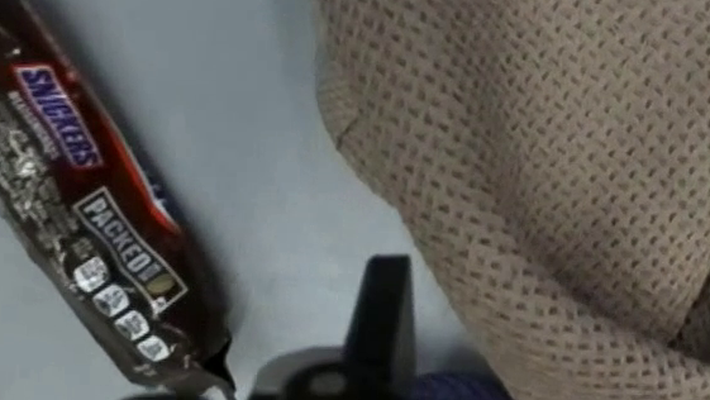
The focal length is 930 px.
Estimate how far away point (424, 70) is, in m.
0.24
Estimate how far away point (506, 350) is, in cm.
23.6
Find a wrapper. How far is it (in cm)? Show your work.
Position in the image: (49, 179)
Opposite edges: (5, 217), (119, 130)
Size in pixels = sqrt((119 - 5)**2 + (217 - 130)**2) = 143 px
Physical size ~ 3.5 cm
Distance from the camera = focal length * physical size / size in pixels = 930 * 3.5 / 143 = 22.8 cm
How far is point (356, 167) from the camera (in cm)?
25.9
